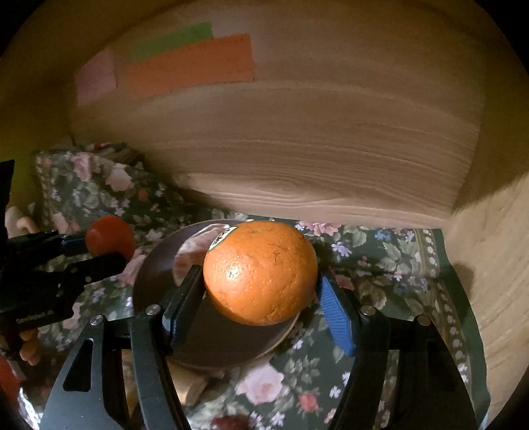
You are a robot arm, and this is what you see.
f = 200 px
As a shutter curtain closes across the frame starting from the left, which is hidden last, the small orange @ (x=260, y=266) or the red fruit @ (x=109, y=233)?
Answer:
the small orange
If the picture were gradually cropped from its right side, which of the red fruit @ (x=109, y=233) or the small orange @ (x=260, y=266) would survive longer?
Answer:
the red fruit
